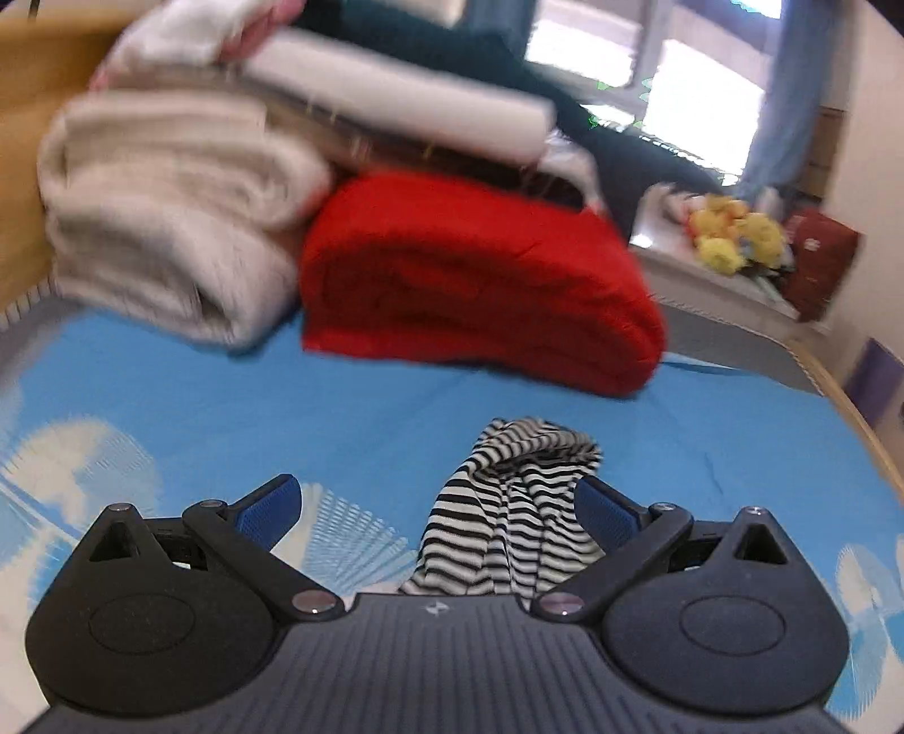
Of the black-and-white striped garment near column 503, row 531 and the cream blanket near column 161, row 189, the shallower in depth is the black-and-white striped garment.
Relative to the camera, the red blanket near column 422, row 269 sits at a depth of 526 mm.
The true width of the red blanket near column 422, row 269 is 249 mm.
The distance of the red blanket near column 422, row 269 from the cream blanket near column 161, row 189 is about 421 mm.
